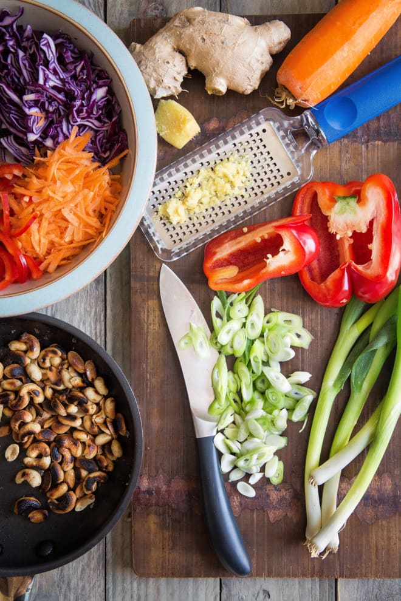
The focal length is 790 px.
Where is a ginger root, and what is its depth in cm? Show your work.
Location: (209, 51)
Opposite edges: (135, 60), (287, 42)
Span in pixels = sqrt((287 - 135)^2 + (60 - 42)^2) = 153 px
Actual span: about 12.4 cm
Distance = focal length * actual span / span in pixels = 790 * 12.4 / 153 = 64.0 cm
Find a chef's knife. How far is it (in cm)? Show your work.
Location: (203, 422)
Opposite edges: (169, 269), (235, 575)
Span in pixels = sqrt((235 - 169)^2 + (575 - 269)^2) = 313 px
Actual span: about 26.0 cm
Distance = focal length * actual span / span in pixels = 790 * 26.0 / 313 = 65.6 cm
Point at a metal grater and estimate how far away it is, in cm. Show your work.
Location: (262, 191)
Opposite edges: (147, 238), (310, 124)
Span in pixels = sqrt((310 - 147)^2 + (238 - 124)^2) = 199 px
Actual span: about 16.7 cm
Distance = focal length * actual span / span in pixels = 790 * 16.7 / 199 = 66.3 cm
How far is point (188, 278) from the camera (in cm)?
67.7
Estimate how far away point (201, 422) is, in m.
0.660
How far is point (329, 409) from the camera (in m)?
0.663
